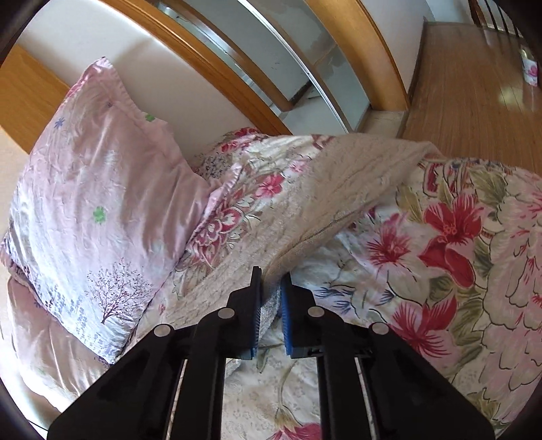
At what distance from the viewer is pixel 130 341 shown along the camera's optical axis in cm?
26.6

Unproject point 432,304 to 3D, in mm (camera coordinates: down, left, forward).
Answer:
(44, -83, 77)

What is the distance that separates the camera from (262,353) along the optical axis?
125 millimetres

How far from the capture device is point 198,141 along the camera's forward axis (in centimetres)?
42.2

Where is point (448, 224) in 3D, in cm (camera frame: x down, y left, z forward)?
(0.3, -10.3, 8.9)

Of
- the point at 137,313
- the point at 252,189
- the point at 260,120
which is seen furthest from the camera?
the point at 260,120

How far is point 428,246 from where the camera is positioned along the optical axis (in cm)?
9.3

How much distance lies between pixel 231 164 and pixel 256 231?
0.550ft

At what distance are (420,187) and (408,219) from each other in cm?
2.5

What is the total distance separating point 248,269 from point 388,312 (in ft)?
0.38

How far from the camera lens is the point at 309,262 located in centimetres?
14.2

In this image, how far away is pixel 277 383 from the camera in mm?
104

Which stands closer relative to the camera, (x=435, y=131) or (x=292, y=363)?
(x=292, y=363)

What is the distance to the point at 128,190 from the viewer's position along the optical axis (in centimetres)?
22.4

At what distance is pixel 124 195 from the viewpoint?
0.22 metres

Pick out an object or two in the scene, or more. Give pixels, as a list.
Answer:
- wooden floor (474, 85)

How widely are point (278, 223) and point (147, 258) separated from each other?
180 mm

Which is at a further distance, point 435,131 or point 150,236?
point 435,131
